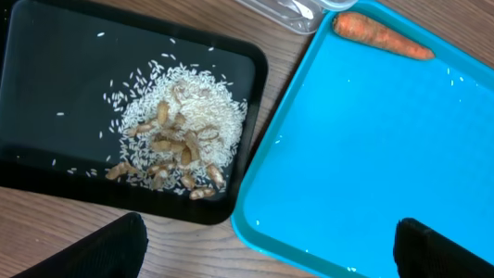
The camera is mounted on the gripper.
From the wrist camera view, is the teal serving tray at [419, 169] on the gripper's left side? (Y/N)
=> N
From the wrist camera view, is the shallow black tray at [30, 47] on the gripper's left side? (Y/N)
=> Y
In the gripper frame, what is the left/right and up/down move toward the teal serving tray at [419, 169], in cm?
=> right: 17.8 / down: 13.6
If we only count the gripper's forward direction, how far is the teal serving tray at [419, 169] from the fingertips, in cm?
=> 23.0
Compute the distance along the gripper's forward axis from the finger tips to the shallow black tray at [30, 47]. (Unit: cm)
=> 23.0
